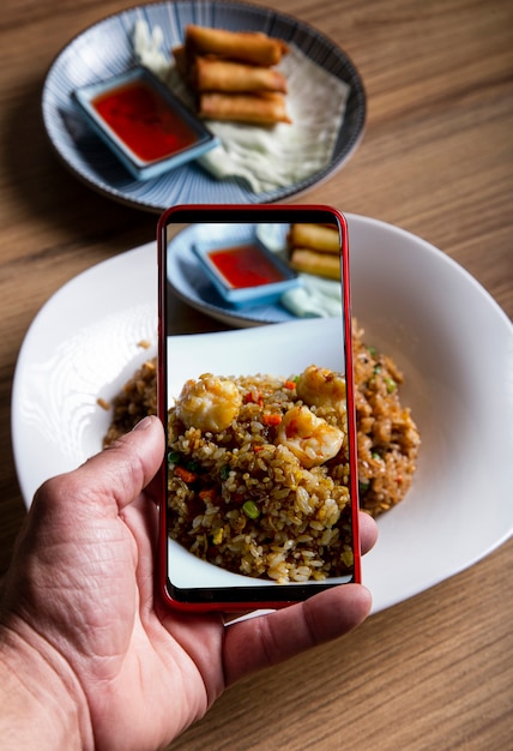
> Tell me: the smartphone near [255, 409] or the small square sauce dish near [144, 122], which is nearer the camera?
The smartphone.
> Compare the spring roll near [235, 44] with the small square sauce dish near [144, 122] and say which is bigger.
The small square sauce dish.
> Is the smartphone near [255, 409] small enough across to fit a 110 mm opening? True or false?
True.
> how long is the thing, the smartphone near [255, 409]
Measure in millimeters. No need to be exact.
166 mm.
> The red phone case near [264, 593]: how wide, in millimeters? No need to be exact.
79 mm.
